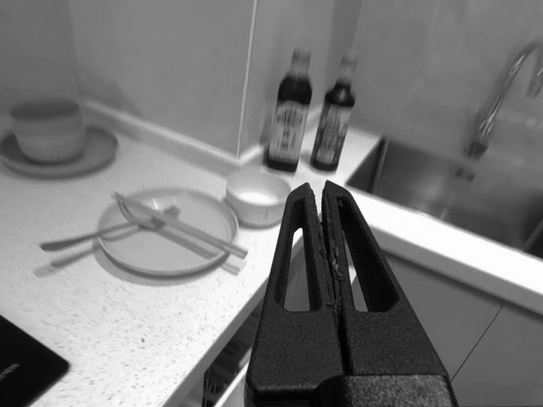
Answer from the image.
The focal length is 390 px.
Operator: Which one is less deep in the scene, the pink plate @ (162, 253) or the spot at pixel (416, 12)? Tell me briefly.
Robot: Going with the pink plate @ (162, 253).
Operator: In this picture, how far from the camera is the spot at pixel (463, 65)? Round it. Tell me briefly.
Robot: Looks like 102 centimetres.
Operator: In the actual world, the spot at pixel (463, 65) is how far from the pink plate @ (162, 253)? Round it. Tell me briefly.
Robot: Looks like 94 centimetres.
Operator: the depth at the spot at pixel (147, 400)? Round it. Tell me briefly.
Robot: Somewhere near 38 centimetres.
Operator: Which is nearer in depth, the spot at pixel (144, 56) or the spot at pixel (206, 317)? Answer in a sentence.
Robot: That would be the spot at pixel (206, 317).
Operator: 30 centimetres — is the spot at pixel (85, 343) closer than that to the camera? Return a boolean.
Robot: false
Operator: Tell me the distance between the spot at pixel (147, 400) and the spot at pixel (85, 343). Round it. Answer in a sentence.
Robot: That's roughly 10 centimetres.
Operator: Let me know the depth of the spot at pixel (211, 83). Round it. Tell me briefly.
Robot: Estimated at 68 centimetres.
